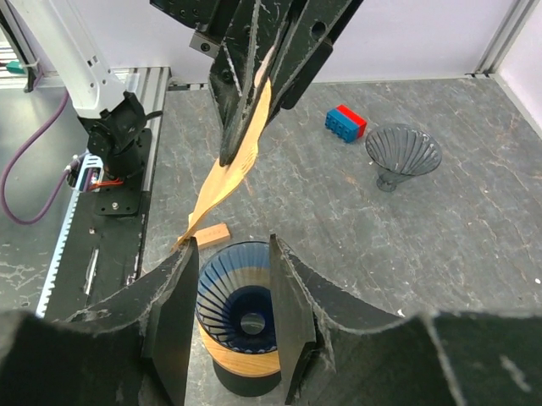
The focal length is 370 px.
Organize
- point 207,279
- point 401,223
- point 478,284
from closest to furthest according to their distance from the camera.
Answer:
point 207,279
point 478,284
point 401,223

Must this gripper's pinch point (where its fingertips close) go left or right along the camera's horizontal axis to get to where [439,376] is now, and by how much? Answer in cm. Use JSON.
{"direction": "right", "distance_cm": 3.0}

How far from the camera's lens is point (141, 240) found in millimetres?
537

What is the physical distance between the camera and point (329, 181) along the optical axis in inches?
24.65

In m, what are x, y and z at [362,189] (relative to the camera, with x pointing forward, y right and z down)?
(0.619, 0.148, -0.023)

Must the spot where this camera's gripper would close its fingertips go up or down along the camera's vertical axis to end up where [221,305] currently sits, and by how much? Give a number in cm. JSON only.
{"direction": "down", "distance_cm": 7.5}

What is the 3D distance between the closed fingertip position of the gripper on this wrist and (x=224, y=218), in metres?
0.42

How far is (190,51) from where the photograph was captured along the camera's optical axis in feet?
2.58

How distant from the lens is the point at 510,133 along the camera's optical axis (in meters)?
0.72

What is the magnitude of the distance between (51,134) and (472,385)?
0.79 metres

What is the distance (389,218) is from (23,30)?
0.80m

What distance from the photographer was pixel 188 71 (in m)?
0.82

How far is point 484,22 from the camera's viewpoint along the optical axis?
31.50 inches

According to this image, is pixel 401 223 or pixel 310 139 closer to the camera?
pixel 401 223

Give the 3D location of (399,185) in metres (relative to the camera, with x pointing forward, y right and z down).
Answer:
(0.628, 0.211, -0.029)

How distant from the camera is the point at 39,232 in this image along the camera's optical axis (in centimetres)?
53.4

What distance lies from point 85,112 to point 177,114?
10.14 inches

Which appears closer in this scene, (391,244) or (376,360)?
(376,360)

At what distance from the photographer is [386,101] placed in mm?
761

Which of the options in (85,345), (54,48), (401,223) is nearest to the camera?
(85,345)

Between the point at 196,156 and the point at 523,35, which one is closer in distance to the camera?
the point at 196,156

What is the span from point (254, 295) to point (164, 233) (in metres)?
0.25

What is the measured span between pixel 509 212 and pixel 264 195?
38.3 centimetres

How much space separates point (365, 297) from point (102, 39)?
0.72m

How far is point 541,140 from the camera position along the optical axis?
70.9 centimetres

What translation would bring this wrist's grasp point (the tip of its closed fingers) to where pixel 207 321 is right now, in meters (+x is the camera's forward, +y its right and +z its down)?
(0.147, -0.037, 0.080)

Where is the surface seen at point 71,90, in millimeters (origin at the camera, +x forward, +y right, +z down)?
(459, -263, -150)
